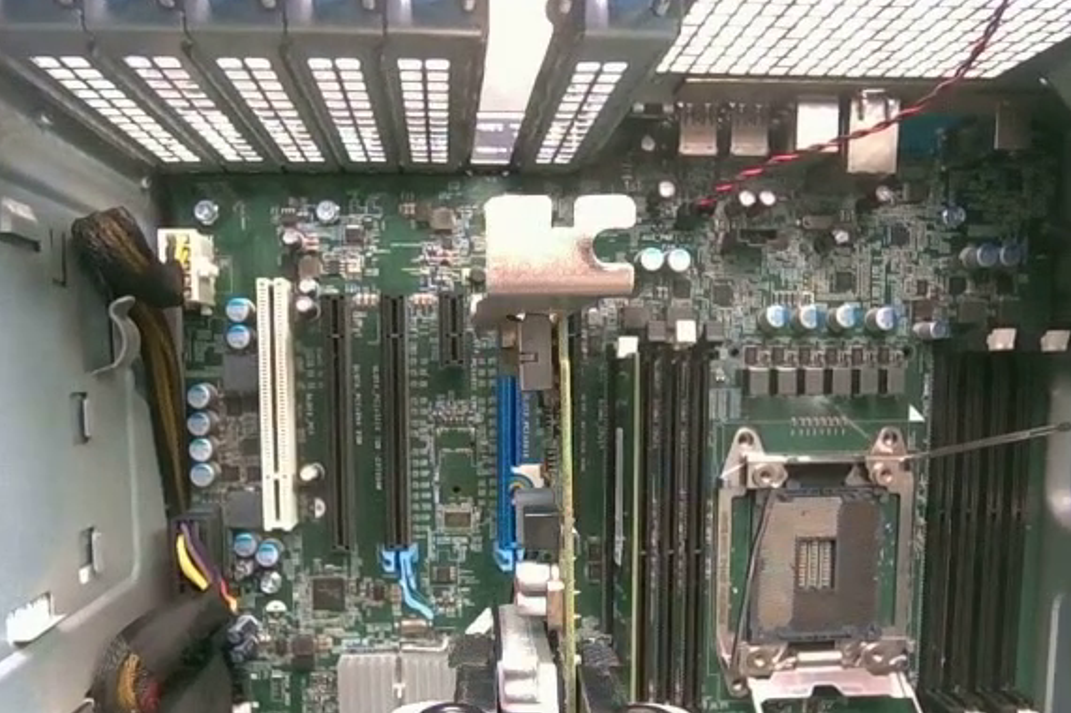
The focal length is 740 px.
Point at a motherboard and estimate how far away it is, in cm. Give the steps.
Position in the image: (768, 560)
Edges: (188, 424), (1029, 468)
Size in pixels = √((1029 − 188)² + (468 − 424)²) = 842 px
Actual size ≈ 31.1 cm
Depth = focal length × actual size / size in pixels = 740 × 31.1 / 842 = 27.3 cm
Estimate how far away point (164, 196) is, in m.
0.255
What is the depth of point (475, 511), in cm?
27.0
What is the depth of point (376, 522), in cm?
26.8
